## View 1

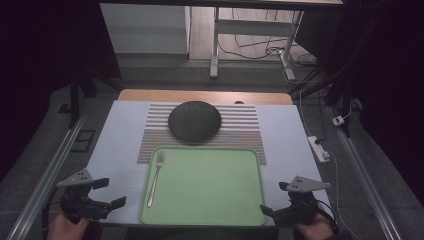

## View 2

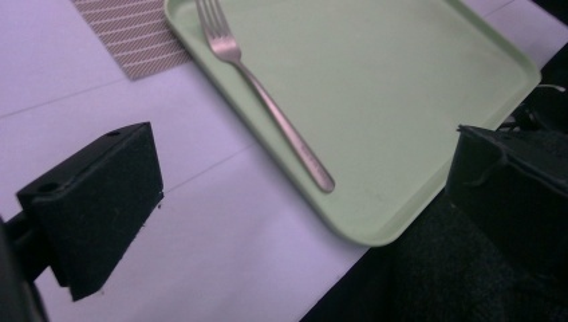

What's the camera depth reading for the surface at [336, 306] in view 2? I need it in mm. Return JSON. {"estimate_mm": 211}
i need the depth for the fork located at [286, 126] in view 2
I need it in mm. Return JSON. {"estimate_mm": 222}
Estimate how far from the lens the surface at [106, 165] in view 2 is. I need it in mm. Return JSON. {"estimate_mm": 66}
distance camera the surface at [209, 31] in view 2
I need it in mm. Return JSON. {"estimate_mm": 249}
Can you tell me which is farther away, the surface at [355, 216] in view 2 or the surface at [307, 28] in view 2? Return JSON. {"estimate": "surface at [307, 28] in view 2"}
